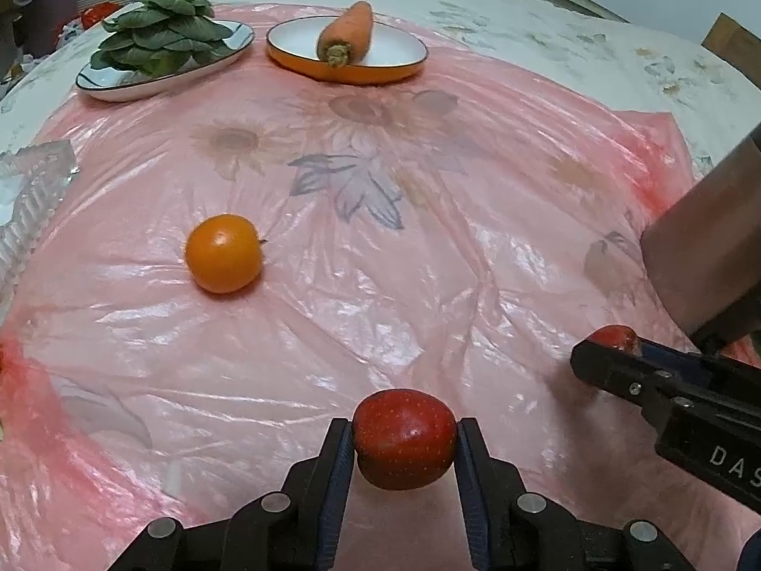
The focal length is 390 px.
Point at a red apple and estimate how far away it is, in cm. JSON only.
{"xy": [403, 429], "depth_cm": 10.5}
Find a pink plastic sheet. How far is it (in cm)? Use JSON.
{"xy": [452, 223], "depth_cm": 22.2}
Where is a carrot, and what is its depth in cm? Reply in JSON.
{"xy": [344, 42], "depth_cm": 26.5}
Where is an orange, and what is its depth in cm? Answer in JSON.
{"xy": [222, 246], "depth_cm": 15.6}
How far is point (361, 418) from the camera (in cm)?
11.1
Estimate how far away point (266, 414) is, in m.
0.15
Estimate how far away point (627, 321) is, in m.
0.23
